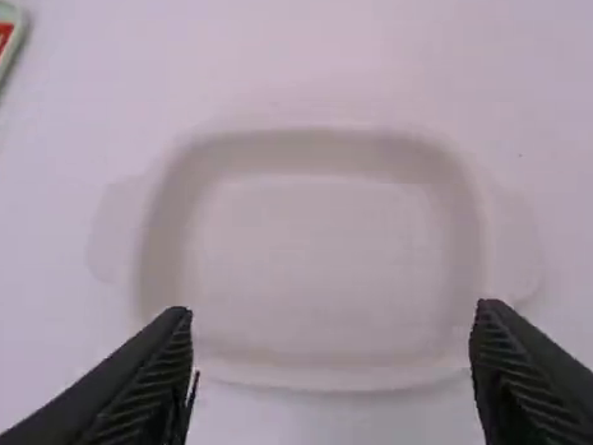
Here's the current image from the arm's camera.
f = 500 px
Where is the shallow white dish near (316, 245) left-right relative to the gripper fingers, and how far?
=> 1.1 cm to the left.
Where along the depth axis is the shallow white dish near (316, 245), counting from the camera?
=> Roughly 30.1 cm.
